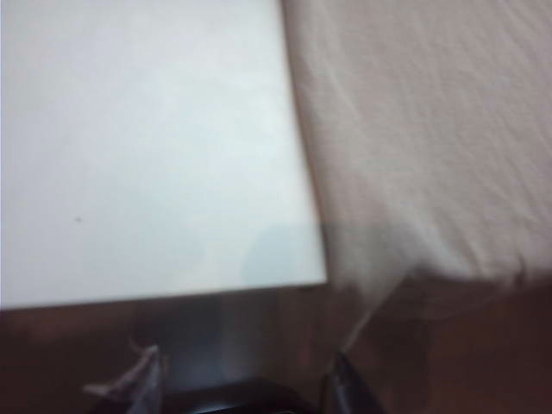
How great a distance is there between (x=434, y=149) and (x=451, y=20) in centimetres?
8.6

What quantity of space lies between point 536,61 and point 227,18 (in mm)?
207

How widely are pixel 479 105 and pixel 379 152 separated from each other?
0.267 feet

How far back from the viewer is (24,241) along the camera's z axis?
115mm

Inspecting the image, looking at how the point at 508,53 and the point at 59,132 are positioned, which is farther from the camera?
the point at 508,53

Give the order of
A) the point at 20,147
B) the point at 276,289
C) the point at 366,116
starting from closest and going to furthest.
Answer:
the point at 20,147
the point at 276,289
the point at 366,116

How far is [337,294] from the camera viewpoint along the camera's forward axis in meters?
0.15

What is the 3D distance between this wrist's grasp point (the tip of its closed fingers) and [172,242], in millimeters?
53

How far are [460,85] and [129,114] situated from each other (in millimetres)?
172

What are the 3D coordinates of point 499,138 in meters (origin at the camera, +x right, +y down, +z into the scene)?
(0.120, -0.039, 0.218)

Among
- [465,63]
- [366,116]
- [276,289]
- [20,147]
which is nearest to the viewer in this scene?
[20,147]

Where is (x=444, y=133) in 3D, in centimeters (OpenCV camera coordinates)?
(8.2, -3.8, 20.1)

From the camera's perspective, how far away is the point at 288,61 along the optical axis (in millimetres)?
174

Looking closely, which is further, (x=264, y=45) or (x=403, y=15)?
(x=403, y=15)

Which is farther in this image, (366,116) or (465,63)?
(465,63)

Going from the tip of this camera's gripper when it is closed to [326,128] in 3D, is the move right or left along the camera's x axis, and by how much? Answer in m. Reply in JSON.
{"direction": "right", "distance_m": 0.028}

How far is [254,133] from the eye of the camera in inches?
6.15

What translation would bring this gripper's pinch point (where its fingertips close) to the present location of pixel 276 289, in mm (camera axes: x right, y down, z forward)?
(7, -8, 50)

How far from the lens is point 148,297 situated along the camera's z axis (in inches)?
4.92

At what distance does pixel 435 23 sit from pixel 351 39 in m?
0.06

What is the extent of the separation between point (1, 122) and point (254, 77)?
90 mm

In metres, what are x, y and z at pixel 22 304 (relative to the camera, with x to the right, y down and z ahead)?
(-0.073, 0.027, 0.110)

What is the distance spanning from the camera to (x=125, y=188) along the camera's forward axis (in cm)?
13.0

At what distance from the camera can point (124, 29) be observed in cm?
14.5

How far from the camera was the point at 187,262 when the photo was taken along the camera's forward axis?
132 mm

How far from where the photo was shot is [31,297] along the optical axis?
0.367 feet
